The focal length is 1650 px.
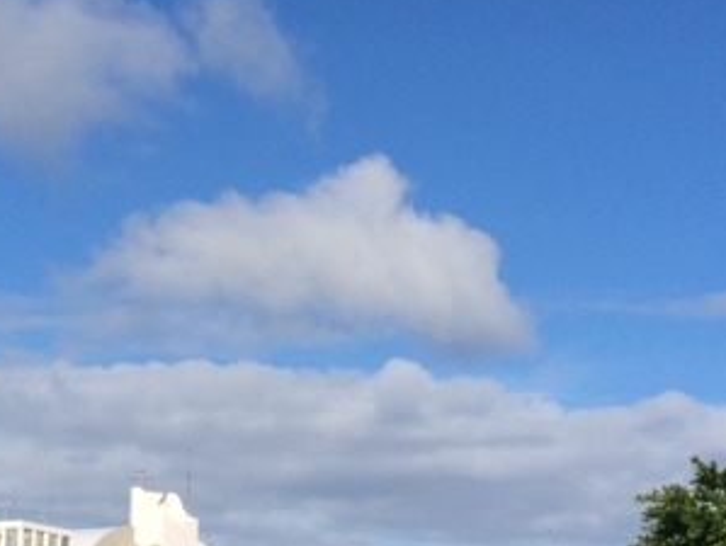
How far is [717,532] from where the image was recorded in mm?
34301

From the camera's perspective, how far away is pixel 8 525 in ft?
247

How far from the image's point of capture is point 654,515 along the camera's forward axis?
120 ft

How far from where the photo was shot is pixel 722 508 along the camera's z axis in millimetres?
34614

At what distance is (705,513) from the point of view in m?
35.3

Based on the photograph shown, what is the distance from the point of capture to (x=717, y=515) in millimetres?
34538
